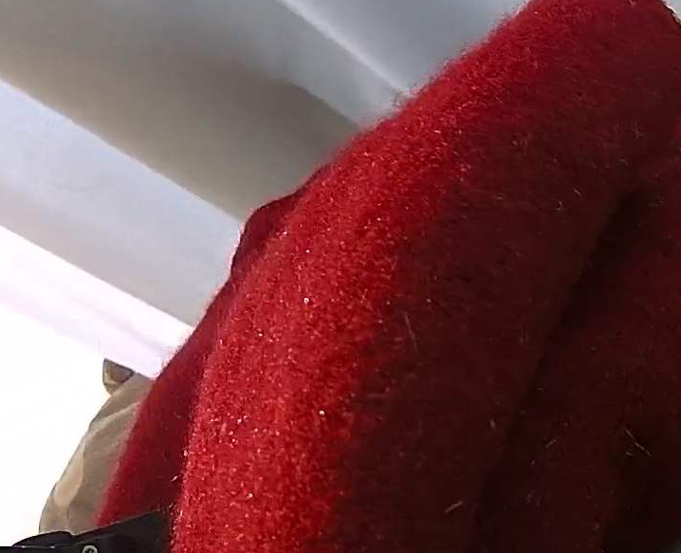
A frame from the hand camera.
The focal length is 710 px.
Tell me the distance from the viewpoint to the surface at (379, 550). Answer in mm.
64 mm
Tell me the distance from the viewpoint to the surface at (352, 303). Answer in mm.
70 mm
Tell me the distance from the viewpoint to the surface at (680, 6). Answer in mm.
292 mm
